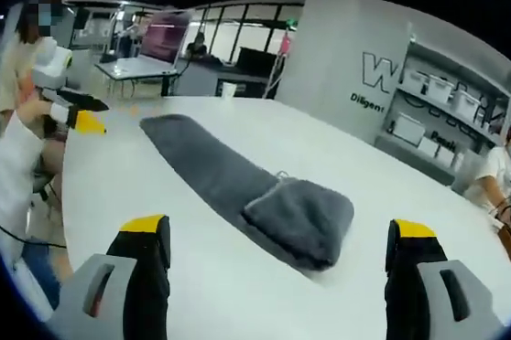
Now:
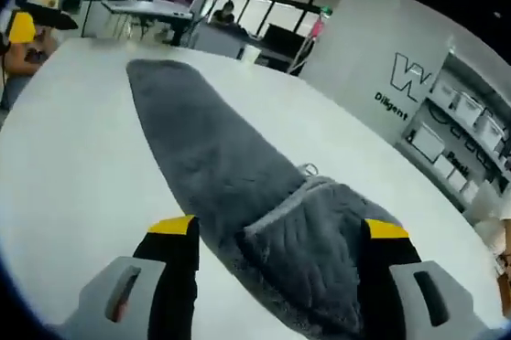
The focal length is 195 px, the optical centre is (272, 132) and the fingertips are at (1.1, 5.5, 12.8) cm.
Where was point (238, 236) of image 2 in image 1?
[242, 212]
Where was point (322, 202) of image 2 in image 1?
[288, 190]
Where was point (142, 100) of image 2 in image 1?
[165, 150]
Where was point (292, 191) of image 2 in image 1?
[269, 187]
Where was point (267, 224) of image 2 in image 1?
[255, 203]
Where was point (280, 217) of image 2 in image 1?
[262, 199]
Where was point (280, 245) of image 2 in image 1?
[263, 213]
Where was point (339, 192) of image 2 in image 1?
[301, 185]
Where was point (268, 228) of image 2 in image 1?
[256, 205]
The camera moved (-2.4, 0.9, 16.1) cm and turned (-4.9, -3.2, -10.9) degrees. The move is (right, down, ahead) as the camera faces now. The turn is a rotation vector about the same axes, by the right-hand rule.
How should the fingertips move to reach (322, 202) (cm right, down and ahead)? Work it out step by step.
Match in image 1: (288, 190)
Lens distortion: too large to triangulate
Depth by eye ≈ 19.3 cm
Right of the camera ≈ 5.4 cm
Down from the camera ≈ 7.5 cm
Offset = (right, down, depth) − fingertips = (5.4, 7.5, 19.3) − (1.1, 5.5, 12.8) = (4.3, 2.0, 6.5) cm
Between the fingers? no
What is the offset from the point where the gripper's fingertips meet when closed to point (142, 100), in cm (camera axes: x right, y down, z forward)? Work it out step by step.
Match in image 1: (165, 150)
Lens distortion: too large to triangulate
Depth by eye ≈ 23.8 cm
Right of the camera ≈ -19.2 cm
Down from the camera ≈ -4.8 cm
Offset = (right, down, depth) − fingertips = (-19.2, -4.8, 23.8) − (1.1, 5.5, 12.8) = (-20.3, -10.3, 11.0) cm
Between the fingers? no
